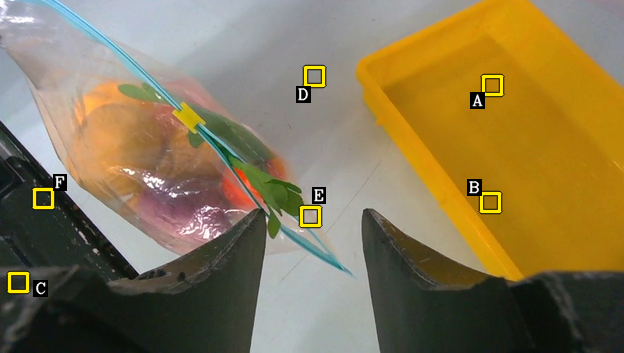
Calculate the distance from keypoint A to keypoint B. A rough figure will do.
About 17 cm.
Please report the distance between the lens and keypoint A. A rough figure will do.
About 42 cm.
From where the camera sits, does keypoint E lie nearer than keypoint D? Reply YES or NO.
YES.
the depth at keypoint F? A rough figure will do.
About 37 cm.
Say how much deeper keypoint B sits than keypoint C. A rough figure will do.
About 33 cm.
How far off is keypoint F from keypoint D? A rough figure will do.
About 37 cm.
